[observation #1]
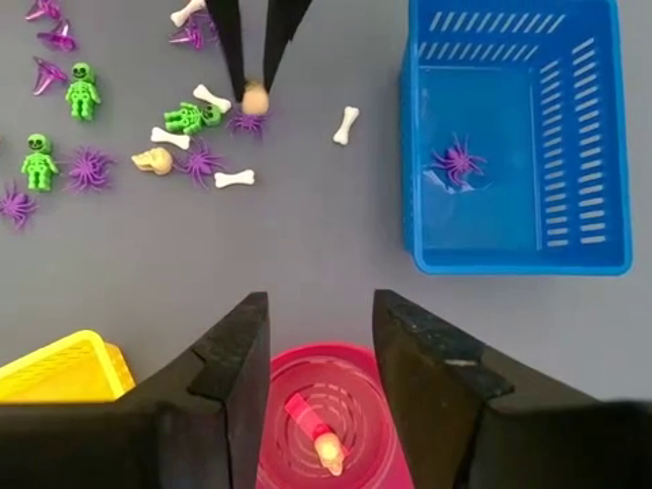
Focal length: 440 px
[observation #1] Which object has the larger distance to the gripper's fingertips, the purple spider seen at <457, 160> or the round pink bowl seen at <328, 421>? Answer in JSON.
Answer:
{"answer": "purple spider"}
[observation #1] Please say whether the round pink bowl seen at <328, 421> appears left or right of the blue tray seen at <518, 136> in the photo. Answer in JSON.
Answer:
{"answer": "left"}
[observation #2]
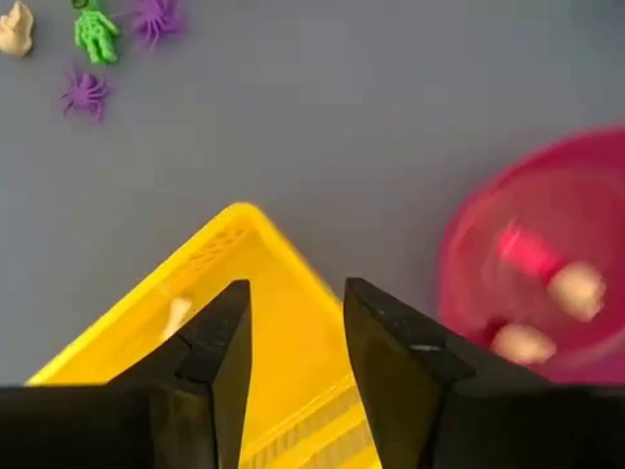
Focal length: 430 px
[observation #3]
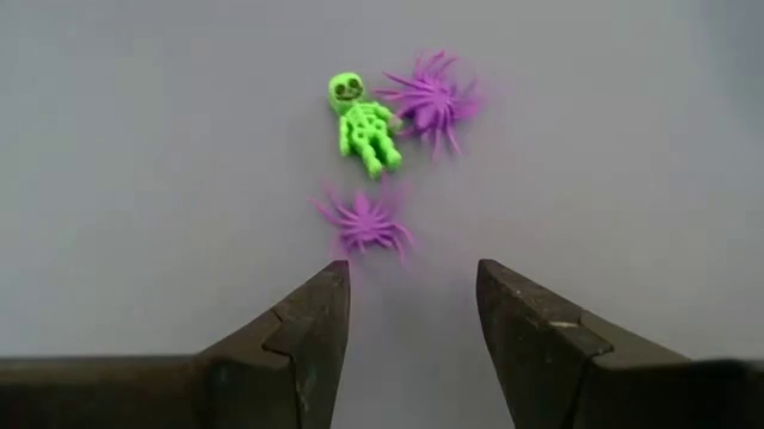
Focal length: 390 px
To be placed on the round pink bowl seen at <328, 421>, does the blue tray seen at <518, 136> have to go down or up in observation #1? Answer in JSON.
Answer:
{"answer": "down"}
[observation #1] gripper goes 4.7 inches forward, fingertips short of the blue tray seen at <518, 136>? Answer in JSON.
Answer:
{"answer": true}
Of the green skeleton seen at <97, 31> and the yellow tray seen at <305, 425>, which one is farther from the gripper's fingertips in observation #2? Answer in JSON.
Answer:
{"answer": "green skeleton"}
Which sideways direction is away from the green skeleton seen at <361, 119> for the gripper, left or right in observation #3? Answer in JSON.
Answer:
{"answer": "right"}
